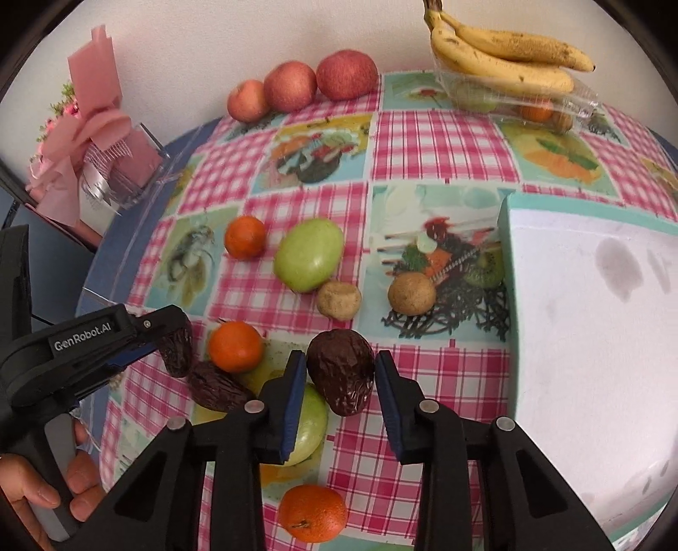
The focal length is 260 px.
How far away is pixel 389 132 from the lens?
0.212 meters

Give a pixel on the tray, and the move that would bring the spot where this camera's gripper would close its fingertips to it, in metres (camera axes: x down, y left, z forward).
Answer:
(507,237), offset (-0.067, -0.095, -0.006)

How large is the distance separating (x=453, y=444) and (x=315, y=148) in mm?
260

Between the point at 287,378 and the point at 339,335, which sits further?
the point at 339,335

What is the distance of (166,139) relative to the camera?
0.430m

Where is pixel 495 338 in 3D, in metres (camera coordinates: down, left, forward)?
(0.027, -0.092, 0.129)

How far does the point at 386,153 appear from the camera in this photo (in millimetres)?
201

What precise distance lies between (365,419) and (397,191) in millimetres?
159

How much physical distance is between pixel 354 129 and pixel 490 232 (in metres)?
0.170

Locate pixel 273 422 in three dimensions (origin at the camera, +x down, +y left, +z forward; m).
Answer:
(0.040, 0.019, 0.070)

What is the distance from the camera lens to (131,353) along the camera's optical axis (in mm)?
147

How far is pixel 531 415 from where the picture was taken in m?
0.103

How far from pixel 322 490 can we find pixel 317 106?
396 mm

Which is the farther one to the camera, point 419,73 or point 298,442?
point 419,73

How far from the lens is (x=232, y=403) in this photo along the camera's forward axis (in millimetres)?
141

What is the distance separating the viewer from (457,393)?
126 millimetres

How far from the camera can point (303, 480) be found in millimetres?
130
